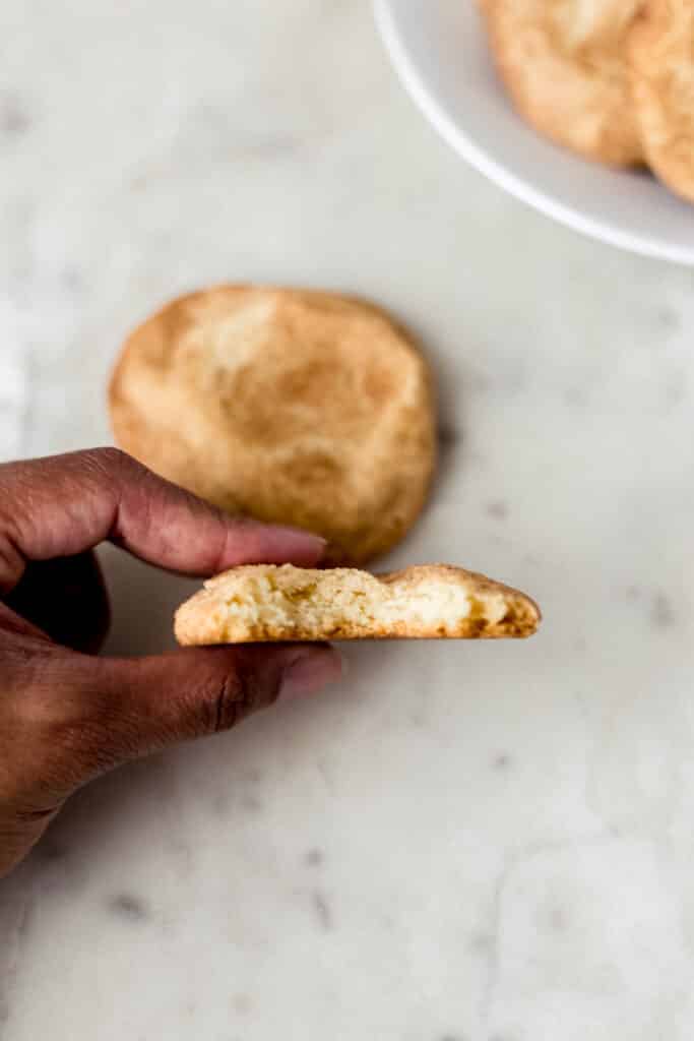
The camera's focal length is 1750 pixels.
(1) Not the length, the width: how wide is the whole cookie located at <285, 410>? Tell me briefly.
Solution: 8.1 centimeters or so.
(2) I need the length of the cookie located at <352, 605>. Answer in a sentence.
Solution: It's 6.7 centimeters long.
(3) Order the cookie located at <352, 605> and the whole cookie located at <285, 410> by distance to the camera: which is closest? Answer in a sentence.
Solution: The cookie is closer to the camera.
